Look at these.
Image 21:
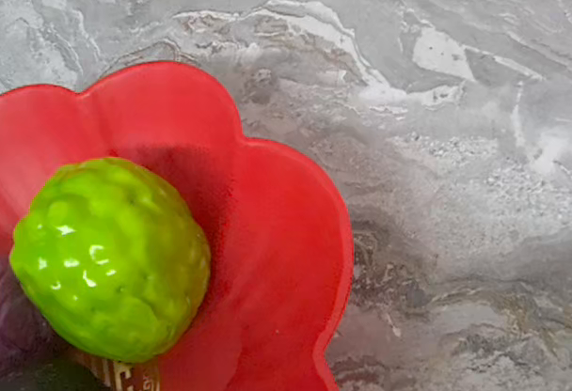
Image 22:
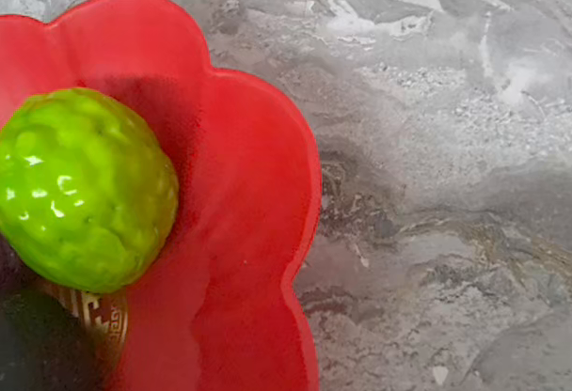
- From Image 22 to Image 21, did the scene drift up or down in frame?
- down
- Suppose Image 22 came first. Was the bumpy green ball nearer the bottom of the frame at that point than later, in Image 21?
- no
